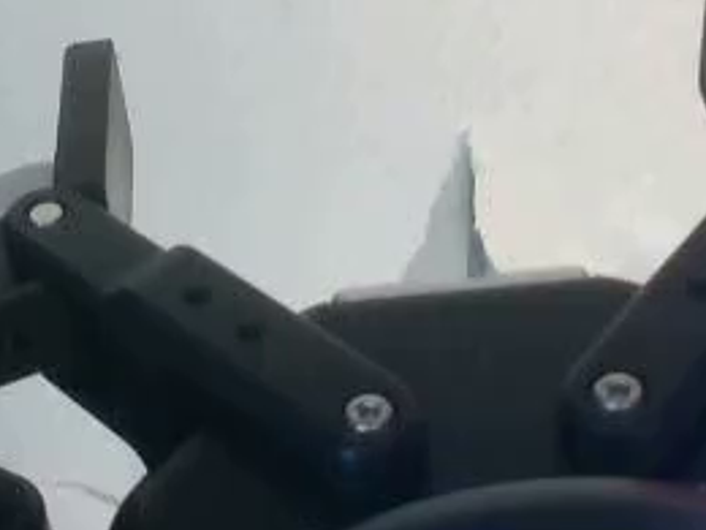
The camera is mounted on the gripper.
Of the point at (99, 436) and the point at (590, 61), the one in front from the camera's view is the point at (590, 61).
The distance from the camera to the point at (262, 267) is 76 cm.
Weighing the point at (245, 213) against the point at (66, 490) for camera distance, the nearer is the point at (245, 213).
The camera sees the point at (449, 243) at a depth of 75 cm.
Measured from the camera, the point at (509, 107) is 70 cm away.
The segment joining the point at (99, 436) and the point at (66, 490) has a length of 5 cm.
